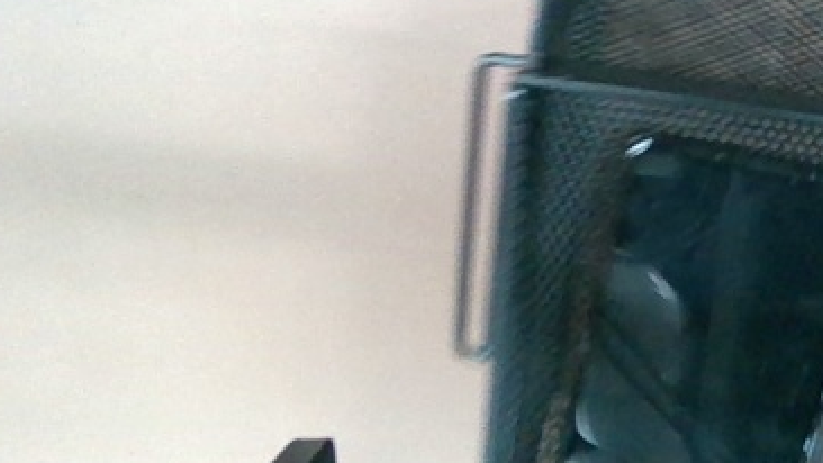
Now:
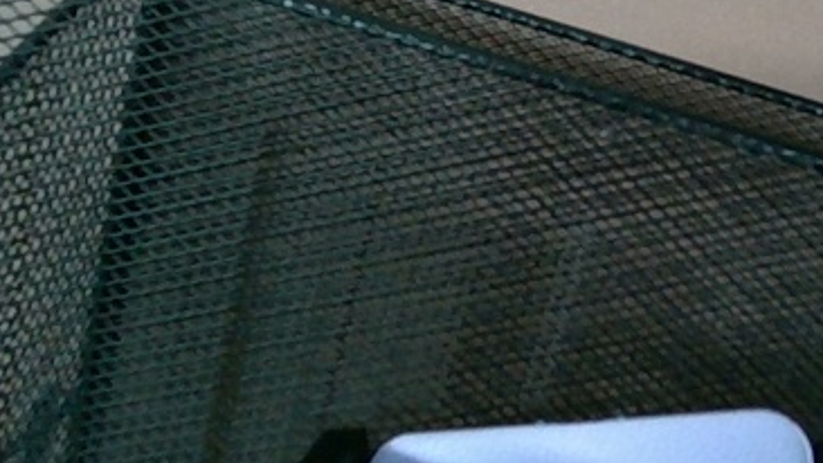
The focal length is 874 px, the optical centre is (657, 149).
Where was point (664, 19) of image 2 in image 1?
out of view
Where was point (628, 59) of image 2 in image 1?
out of view
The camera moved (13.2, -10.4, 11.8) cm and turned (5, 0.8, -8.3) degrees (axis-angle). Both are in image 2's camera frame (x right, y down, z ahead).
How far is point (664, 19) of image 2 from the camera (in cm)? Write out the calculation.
Match in image 1: out of view, so can't triangulate
Depth ≈ 21.3 cm
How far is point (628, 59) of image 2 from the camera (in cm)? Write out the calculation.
Match in image 1: out of view, so can't triangulate
Depth ≈ 21.2 cm
